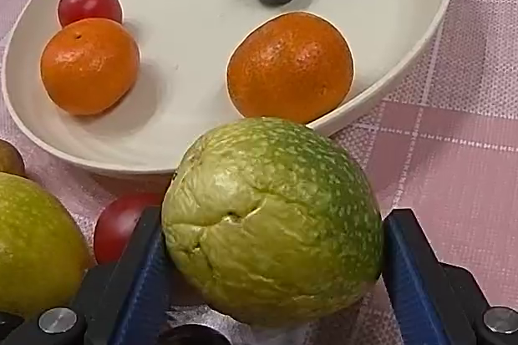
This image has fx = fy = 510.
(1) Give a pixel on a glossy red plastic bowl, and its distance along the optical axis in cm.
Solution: This image doesn't seem to have a glossy red plastic bowl in it.
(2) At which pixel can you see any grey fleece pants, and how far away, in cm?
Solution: I can't spot any grey fleece pants.
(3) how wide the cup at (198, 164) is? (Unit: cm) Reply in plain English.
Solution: The camera can't see the cup from here.
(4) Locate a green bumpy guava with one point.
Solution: (276, 222)
